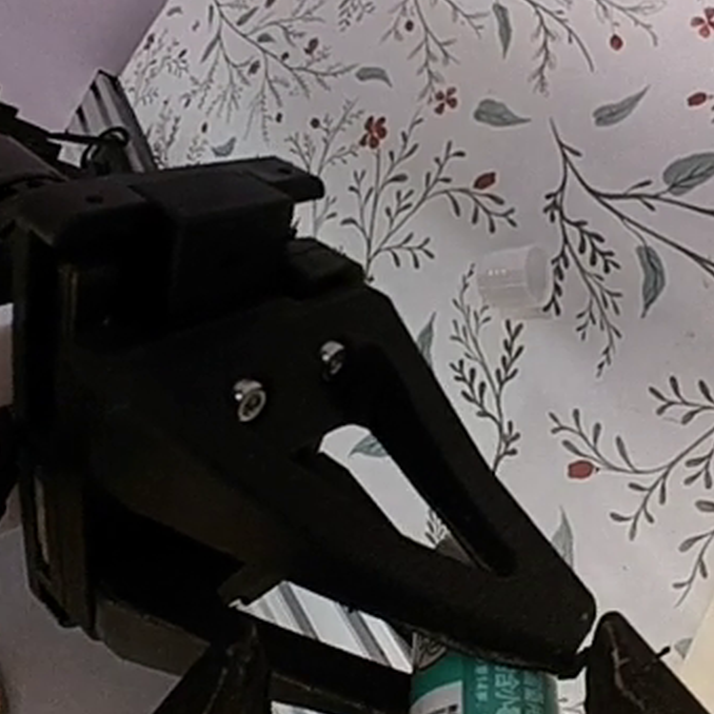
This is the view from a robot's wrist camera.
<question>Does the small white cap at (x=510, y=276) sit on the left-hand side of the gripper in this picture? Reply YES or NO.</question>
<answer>NO</answer>
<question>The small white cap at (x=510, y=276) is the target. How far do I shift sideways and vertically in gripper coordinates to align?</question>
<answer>right: 36 mm, down: 27 mm</answer>
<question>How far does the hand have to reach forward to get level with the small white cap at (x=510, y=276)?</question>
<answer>186 mm</answer>
